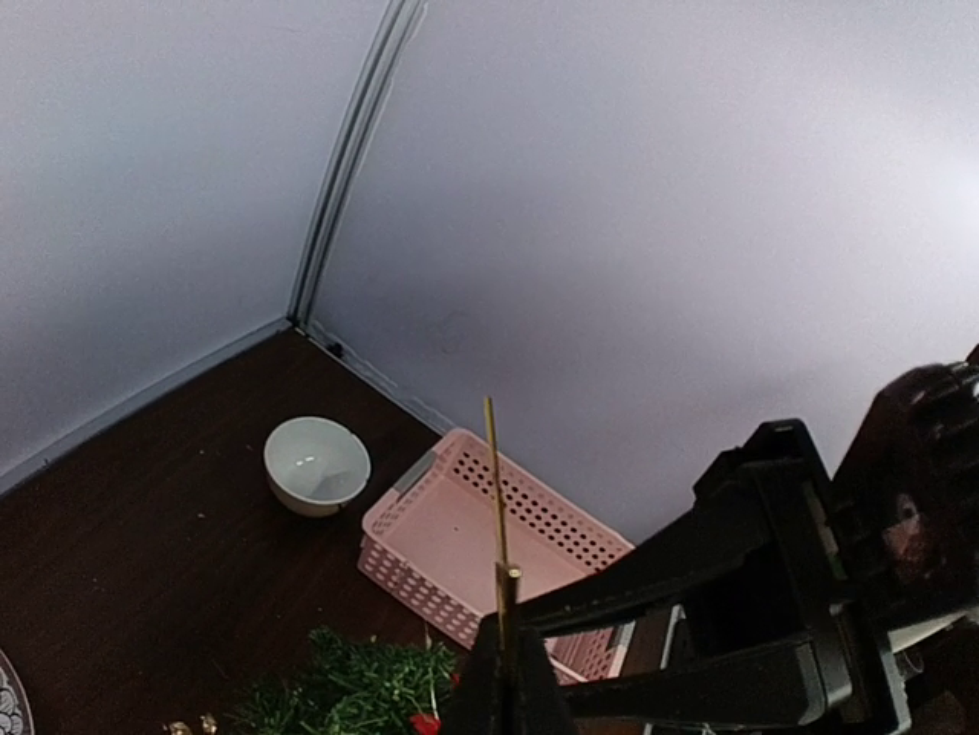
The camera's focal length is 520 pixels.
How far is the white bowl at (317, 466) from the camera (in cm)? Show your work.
Actual span: about 11.2 cm
Edges: (277, 427), (350, 500)
Apparent span = sqrt((350 - 277)^2 + (500 - 427)^2) = 103 px
Depth = focal length * actual span / apparent span = 520 * 11.2 / 103 = 56.5 cm
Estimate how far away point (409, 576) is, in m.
0.47
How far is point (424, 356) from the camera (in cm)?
75.4
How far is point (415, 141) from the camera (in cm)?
61.9
